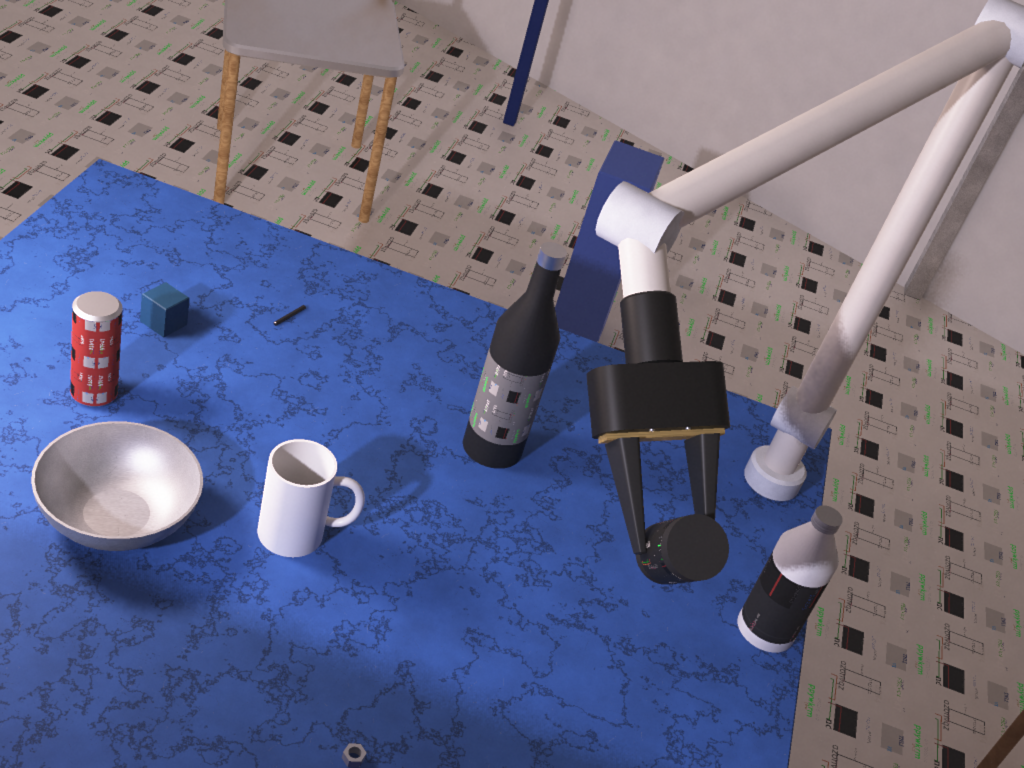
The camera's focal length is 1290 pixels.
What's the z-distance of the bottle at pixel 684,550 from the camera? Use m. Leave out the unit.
1.08
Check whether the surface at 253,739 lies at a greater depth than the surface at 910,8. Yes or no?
no
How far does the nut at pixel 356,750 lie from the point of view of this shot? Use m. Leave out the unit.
1.22
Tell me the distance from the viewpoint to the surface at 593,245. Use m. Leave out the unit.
3.01
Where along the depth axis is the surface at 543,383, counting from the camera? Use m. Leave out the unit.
1.51
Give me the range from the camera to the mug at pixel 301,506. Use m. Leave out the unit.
1.34
